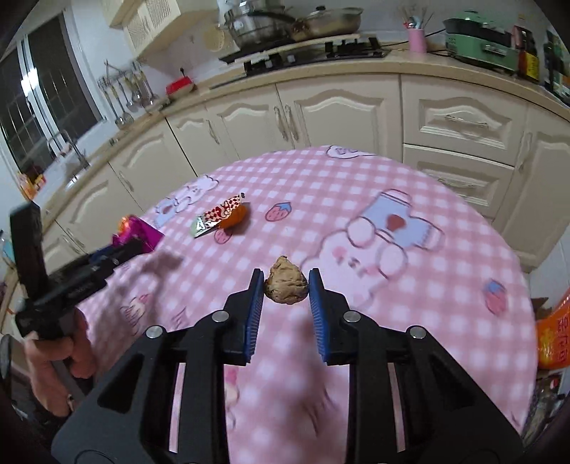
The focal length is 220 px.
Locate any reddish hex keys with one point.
no reddish hex keys in view
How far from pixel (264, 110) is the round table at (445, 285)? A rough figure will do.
~79 centimetres
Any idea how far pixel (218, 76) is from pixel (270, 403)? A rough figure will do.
~175 centimetres
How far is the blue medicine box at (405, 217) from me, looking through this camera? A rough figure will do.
not in view
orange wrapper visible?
yes
